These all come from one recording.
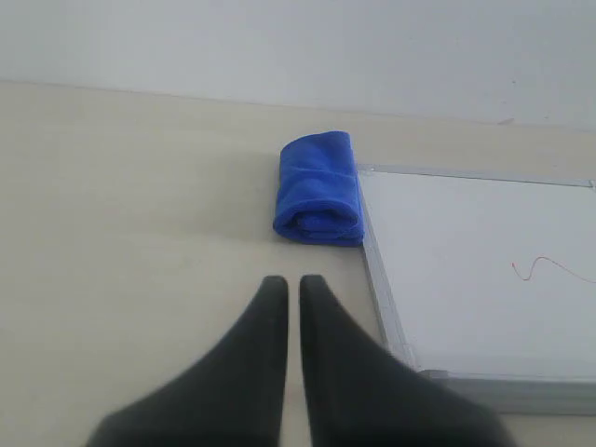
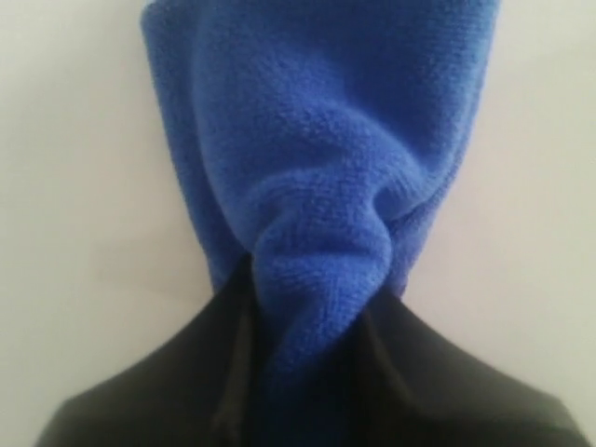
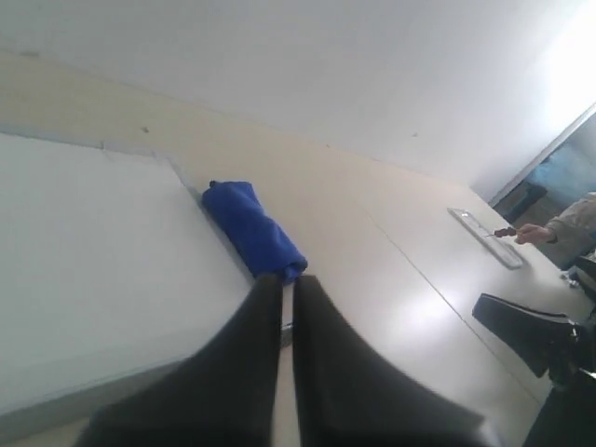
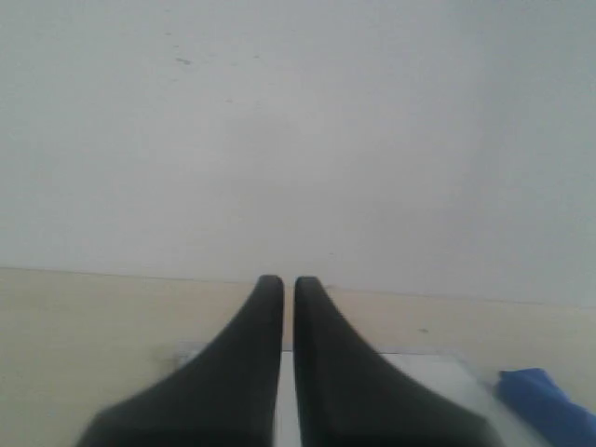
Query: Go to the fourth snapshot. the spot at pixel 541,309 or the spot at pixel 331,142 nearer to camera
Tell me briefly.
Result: The spot at pixel 331,142 sits closer.
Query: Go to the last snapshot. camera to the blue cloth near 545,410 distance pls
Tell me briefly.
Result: Depth: 53.4 cm.
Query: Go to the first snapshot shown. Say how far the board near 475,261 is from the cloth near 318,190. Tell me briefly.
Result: Somewhere around 16.2 cm.
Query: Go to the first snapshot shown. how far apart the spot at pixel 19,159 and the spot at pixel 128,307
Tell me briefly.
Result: Roughly 24.9 cm in a straight line.
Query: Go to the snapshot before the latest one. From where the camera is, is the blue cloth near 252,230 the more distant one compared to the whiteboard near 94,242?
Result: yep
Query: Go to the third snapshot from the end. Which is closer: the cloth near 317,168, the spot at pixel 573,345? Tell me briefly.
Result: The cloth near 317,168 is nearer.
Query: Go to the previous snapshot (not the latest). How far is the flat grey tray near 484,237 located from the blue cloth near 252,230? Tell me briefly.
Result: Roughly 87.8 cm in a straight line.
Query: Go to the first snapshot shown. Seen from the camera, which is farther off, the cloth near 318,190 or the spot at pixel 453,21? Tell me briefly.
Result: The more distant is the spot at pixel 453,21.
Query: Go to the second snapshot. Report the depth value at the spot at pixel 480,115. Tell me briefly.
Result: Approximately 13.8 cm.
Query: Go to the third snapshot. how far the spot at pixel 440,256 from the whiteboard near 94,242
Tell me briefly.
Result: Close to 68.6 cm.
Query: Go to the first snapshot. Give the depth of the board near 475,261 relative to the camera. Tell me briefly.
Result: Looks like 43.1 cm.
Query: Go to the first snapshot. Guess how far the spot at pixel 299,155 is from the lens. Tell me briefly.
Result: 49.0 cm or so.
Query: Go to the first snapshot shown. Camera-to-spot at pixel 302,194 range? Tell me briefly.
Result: It's 41.2 cm away.
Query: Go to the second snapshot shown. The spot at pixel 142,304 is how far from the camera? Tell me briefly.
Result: About 14.2 cm from the camera.
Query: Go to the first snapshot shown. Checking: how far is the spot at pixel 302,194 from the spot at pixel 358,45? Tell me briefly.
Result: Roughly 30.1 cm.
